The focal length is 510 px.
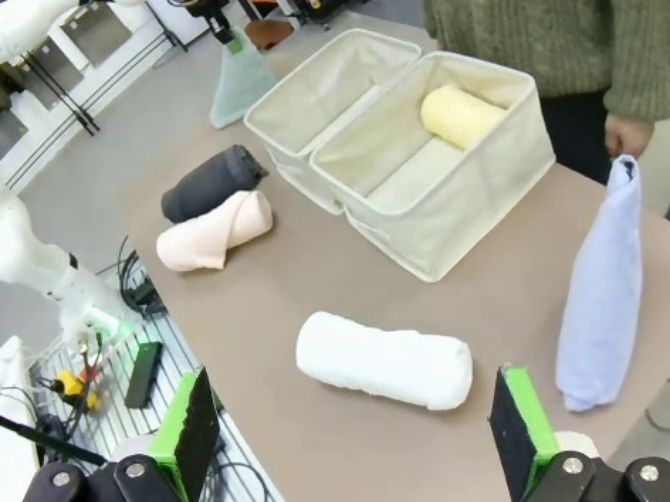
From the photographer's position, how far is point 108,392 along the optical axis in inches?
41.67

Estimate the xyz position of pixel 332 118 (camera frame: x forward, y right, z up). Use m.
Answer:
(0.988, -0.005, 0.259)

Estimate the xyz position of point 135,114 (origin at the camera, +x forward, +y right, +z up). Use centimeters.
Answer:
(371.5, -155.1, 105.7)

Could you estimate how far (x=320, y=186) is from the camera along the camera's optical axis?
2.598 feet

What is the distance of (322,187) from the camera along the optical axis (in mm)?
796

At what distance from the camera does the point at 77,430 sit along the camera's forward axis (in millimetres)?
1030

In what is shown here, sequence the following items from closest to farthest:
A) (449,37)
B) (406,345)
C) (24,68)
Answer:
(406,345) < (449,37) < (24,68)

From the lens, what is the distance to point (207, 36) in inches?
157.93

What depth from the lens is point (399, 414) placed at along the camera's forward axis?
60.5cm

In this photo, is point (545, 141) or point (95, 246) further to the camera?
point (95, 246)

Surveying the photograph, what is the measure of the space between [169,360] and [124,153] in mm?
2757

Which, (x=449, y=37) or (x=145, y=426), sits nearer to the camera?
(x=449, y=37)

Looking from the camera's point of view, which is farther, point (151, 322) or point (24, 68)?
point (24, 68)

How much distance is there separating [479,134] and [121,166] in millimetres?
3087

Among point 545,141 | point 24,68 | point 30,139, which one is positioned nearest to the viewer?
point 545,141

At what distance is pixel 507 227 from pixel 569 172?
0.130 metres

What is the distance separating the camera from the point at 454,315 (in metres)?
0.649

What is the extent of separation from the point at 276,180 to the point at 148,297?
44.1 centimetres

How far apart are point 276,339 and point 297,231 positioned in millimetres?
199

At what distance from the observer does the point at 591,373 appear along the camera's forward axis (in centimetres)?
48.5

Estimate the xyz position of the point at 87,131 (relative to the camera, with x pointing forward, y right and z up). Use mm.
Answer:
(4025, -2138, 1025)

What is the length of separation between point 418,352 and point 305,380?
196 mm

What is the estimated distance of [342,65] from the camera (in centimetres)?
94.1
